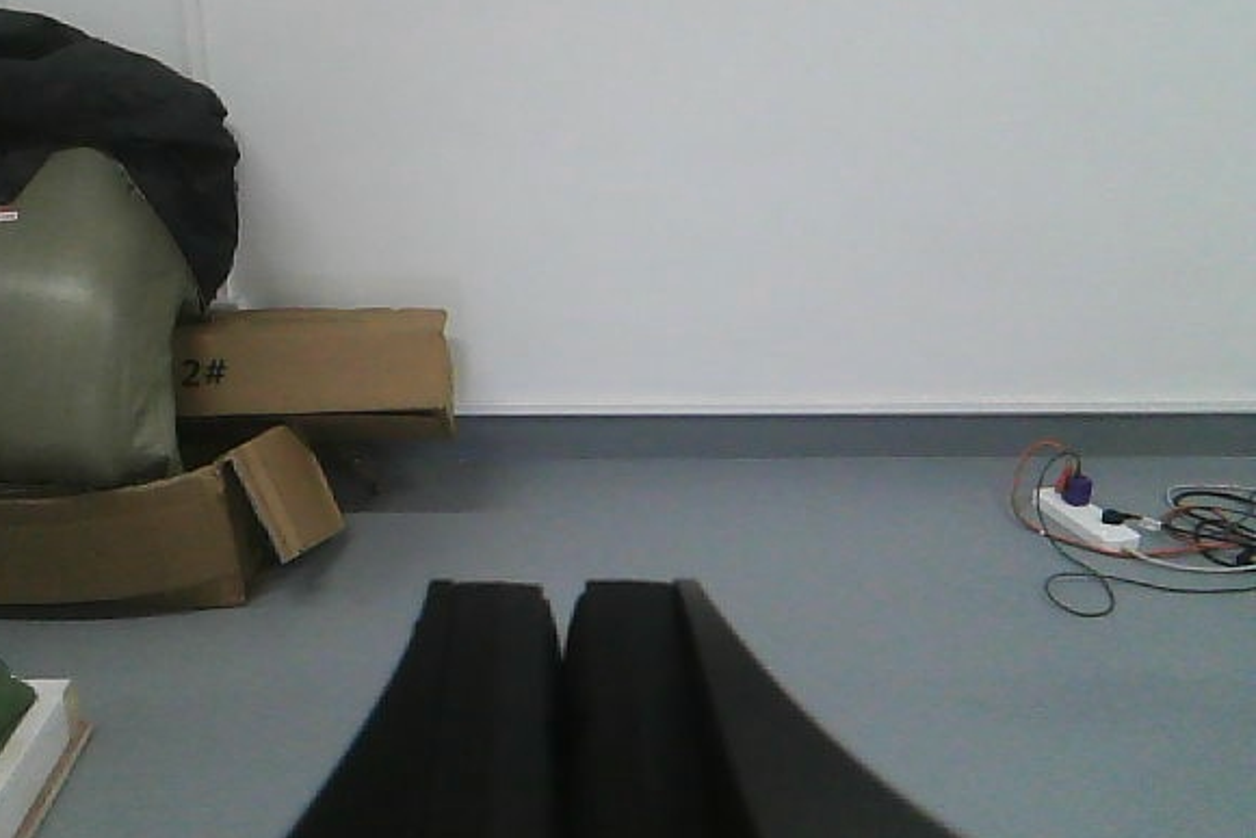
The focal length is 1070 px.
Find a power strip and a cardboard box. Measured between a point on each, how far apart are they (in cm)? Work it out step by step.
Power strip: pixel (1079, 522), depth: about 197.6 cm
Cardboard box: pixel (343, 375), depth: about 190.4 cm
Difference across the image: about 135.7 cm
Depth difference = 197.6 - 190.4 = 7.2 cm
Distance = sqrt(difference across the image^2 + depth difference^2) = sqrt(135.7^2 + 7.2^2) = 135.9 cm
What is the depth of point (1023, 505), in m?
2.08
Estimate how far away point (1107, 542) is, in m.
1.93
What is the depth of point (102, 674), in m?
1.60
